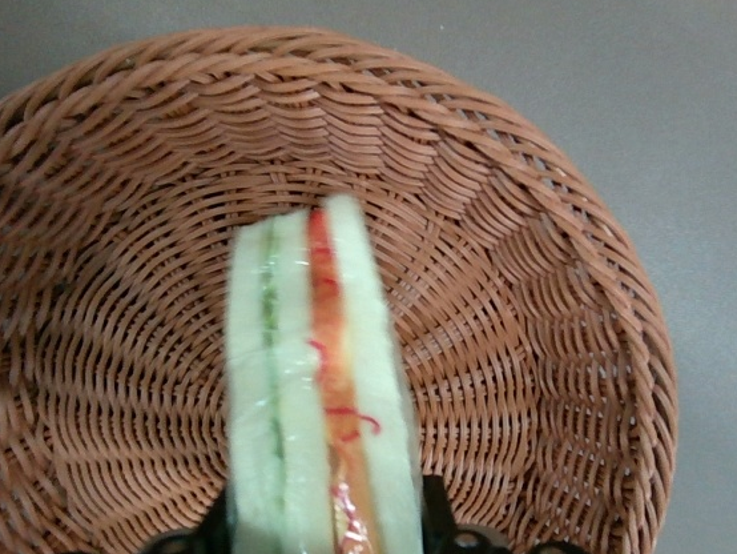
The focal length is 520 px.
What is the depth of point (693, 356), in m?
0.242
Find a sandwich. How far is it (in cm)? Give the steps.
Position in the image: (323, 496)
Endpoints: (231, 408), (410, 400)
Size in pixels = √((410 - 231)² + (408 - 400)²) = 179 px
Real size ≈ 5.2 cm
Distance from the camera = focal length × real size / size in pixels = 520 × 5.2 / 179 = 15.1 cm
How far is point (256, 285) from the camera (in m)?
0.165
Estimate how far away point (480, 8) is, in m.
0.208
